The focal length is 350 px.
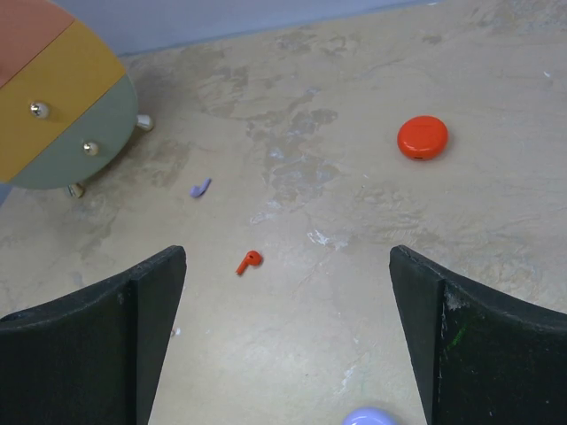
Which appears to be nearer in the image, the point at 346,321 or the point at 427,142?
the point at 346,321

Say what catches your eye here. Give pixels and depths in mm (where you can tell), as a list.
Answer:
- red earbud [250,261]: 370 mm
- lavender case [369,416]

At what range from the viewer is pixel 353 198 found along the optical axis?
367mm

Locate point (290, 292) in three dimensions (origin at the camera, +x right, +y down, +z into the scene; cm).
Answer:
(0.1, 7.5, 34.7)

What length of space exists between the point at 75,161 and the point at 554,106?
1.916 feet

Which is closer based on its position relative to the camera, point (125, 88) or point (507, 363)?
point (507, 363)

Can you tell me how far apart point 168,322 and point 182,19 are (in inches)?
25.47

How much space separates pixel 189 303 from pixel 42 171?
292mm

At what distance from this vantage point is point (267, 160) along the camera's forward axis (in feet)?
1.427

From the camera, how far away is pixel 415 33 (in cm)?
43.9

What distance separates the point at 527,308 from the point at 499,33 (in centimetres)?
43.0

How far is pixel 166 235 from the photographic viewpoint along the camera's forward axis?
441 mm

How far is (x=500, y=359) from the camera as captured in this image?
0.237 ft

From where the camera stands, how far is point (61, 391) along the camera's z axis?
71 mm

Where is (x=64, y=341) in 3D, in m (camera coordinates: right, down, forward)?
(-0.046, 0.025, 0.070)

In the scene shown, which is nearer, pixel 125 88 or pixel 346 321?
pixel 346 321

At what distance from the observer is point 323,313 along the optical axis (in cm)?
32.6

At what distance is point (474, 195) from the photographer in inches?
12.70
